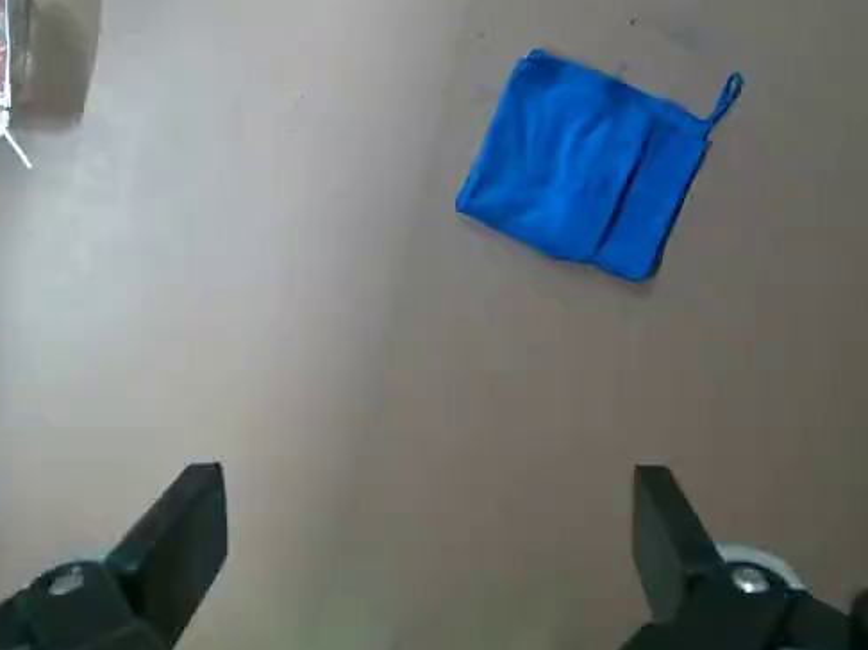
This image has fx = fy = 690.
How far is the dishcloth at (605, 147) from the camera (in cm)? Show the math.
Actual size ≈ 17.3 cm
Edges: (498, 97), (689, 187)
Size in the image = √((689 − 498)² + (187 − 97)²) = 211 px
Distance from the camera = focal length × actual size / size in the image = 690 × 17.3 / 211 = 56.6 cm
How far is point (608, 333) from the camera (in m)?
0.595
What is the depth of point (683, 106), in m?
0.564
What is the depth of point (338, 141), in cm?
57.7
